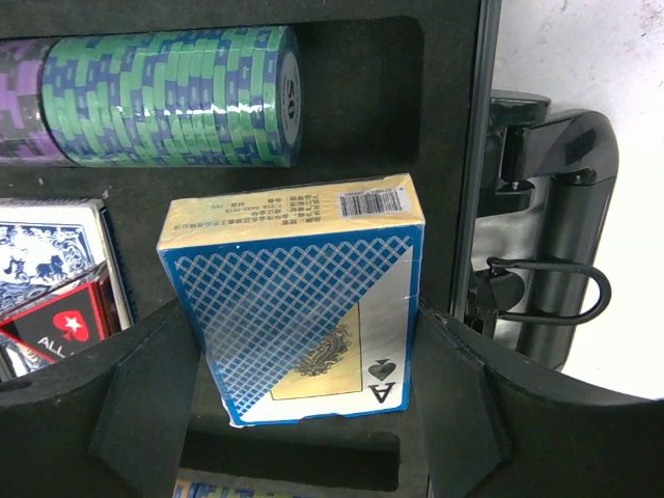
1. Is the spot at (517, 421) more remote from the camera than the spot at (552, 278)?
No.
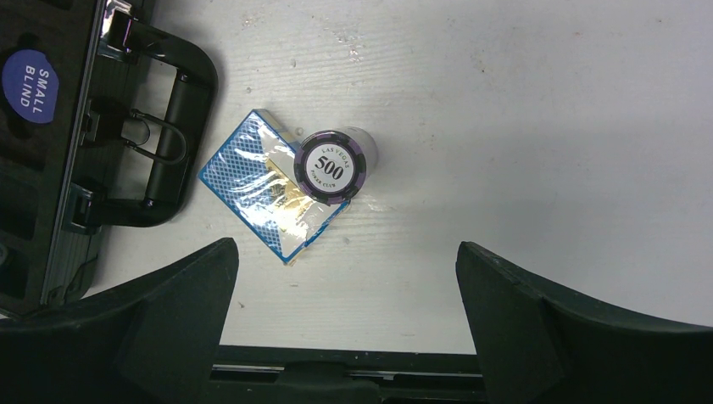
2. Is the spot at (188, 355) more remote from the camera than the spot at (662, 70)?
No.
